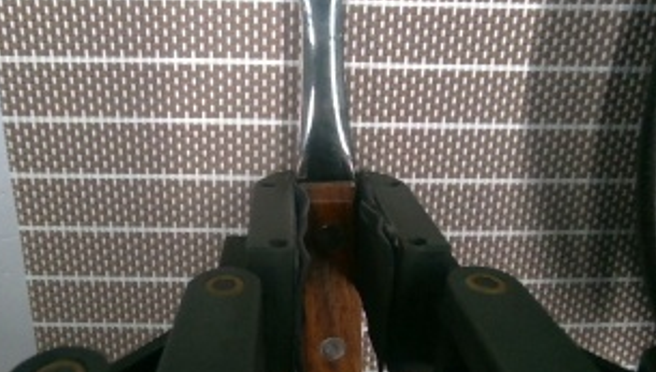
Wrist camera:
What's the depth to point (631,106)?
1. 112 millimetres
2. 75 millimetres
1.
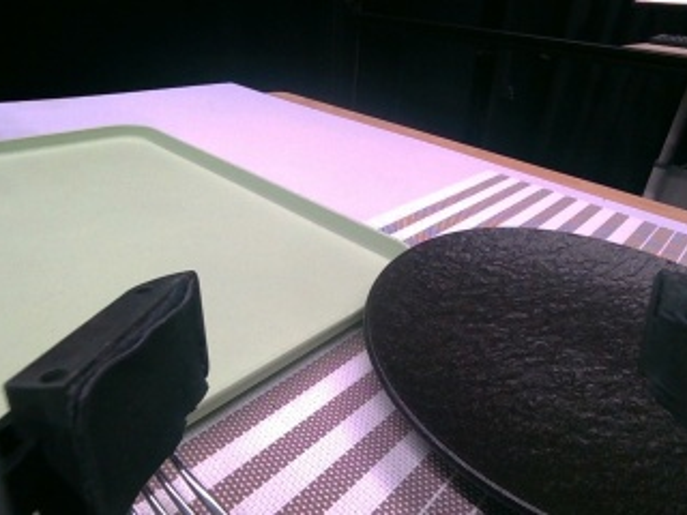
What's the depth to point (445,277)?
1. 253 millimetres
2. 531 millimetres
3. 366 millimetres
1.
